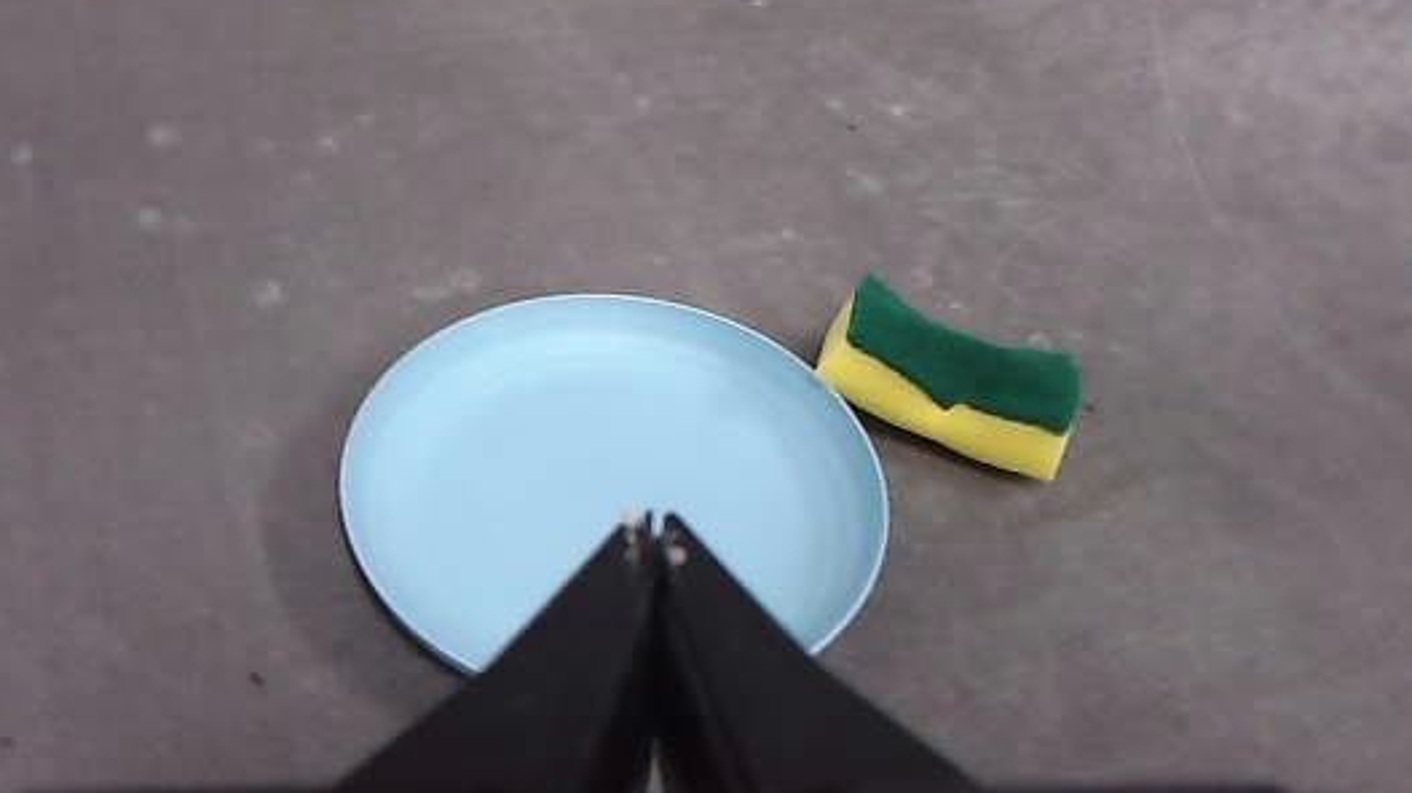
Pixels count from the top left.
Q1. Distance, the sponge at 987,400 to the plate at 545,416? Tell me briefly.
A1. Roughly 17.6 cm.

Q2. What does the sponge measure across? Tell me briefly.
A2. Close to 4.4 cm.

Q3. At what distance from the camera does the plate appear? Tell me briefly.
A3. Its depth is about 49.2 cm.

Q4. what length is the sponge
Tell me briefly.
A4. That's around 10.0 cm.

